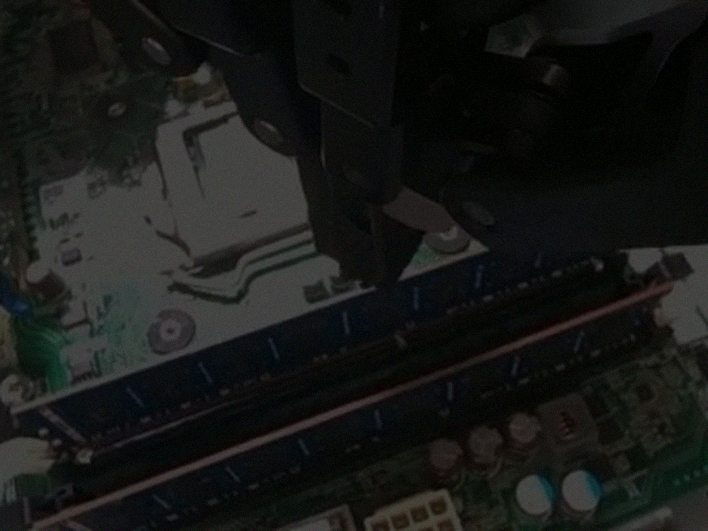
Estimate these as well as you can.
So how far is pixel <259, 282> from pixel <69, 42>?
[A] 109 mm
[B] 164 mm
A
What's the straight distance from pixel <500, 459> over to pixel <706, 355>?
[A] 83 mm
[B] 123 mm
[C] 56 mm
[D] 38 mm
C
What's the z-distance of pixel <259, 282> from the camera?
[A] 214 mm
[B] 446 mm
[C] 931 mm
A
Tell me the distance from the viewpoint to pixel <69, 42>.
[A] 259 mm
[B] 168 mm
A
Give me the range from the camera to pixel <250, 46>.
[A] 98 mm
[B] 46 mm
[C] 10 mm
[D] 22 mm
A
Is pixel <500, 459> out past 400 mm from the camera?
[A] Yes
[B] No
B
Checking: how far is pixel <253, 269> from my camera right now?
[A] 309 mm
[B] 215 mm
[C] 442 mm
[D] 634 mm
B
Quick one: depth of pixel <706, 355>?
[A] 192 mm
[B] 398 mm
A
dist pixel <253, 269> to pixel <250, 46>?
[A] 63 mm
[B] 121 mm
B
